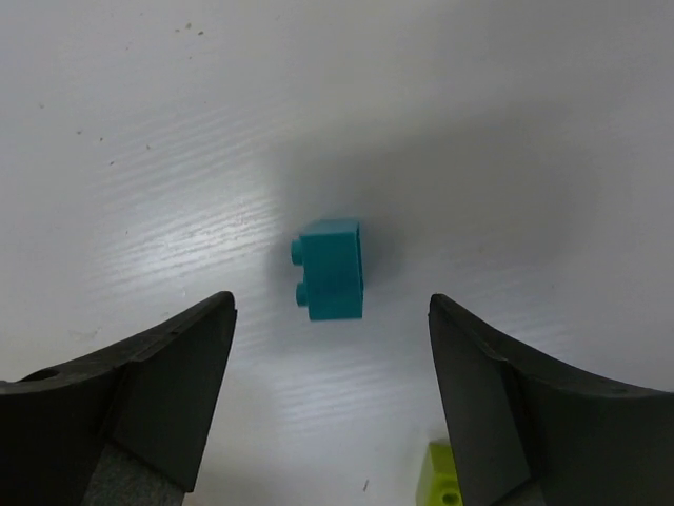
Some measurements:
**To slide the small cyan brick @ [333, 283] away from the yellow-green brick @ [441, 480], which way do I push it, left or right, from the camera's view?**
Left

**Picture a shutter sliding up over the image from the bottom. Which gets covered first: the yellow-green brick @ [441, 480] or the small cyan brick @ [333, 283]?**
The yellow-green brick

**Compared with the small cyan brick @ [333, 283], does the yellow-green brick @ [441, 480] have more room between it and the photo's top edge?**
Yes

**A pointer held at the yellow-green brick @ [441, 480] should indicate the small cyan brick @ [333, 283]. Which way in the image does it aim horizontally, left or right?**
Left

